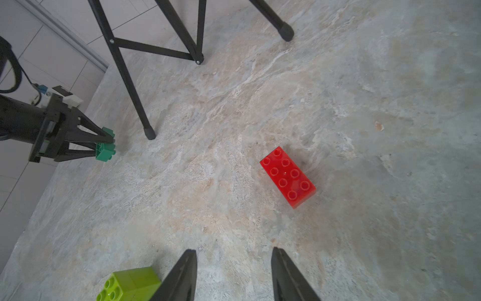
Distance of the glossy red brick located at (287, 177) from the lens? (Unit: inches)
The depth is 7.5 in.
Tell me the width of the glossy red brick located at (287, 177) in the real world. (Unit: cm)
About 3.1 cm.
